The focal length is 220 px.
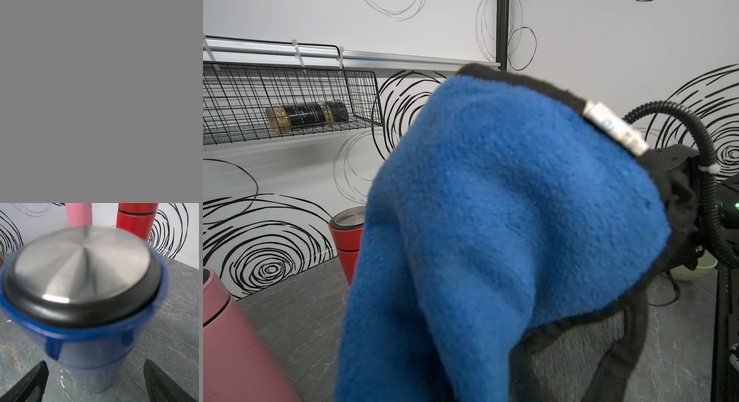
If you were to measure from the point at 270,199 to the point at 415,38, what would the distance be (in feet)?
1.623

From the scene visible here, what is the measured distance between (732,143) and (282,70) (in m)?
0.934

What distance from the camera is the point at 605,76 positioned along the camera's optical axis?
59.0 cm

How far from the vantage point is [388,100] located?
0.615 metres

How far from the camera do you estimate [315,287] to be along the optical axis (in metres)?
0.514

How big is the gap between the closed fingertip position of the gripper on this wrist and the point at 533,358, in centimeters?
2.2

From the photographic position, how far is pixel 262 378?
26.5 centimetres

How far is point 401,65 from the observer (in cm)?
58.3

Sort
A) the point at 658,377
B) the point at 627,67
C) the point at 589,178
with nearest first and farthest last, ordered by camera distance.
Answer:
the point at 589,178, the point at 658,377, the point at 627,67

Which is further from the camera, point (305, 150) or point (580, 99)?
point (305, 150)

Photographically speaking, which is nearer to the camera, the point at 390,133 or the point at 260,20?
the point at 260,20

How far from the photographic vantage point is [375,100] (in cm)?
57.6

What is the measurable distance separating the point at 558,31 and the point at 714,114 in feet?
1.455

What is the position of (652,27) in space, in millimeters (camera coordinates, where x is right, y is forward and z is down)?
(424, 491, -378)

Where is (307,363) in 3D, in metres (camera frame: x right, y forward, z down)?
(-0.256, 0.376, 0.240)

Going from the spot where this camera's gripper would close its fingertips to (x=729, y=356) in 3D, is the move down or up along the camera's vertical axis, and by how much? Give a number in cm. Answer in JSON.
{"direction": "down", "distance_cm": 17.7}

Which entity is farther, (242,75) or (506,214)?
(242,75)

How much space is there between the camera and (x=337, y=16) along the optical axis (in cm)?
49.6

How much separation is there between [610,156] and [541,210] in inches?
0.96

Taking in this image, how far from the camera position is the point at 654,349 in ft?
1.130

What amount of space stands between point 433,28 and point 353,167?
1.351 ft

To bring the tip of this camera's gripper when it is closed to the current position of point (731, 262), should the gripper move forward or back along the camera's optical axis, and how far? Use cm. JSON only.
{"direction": "forward", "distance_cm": 10.2}

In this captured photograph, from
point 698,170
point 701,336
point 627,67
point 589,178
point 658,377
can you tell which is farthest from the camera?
point 627,67

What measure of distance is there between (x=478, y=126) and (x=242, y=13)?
0.588 metres

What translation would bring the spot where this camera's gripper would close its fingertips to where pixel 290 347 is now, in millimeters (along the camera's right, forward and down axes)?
(-307, 306, 178)

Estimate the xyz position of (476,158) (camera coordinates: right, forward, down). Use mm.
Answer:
(2, 64, -11)

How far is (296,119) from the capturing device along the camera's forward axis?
1.251 feet
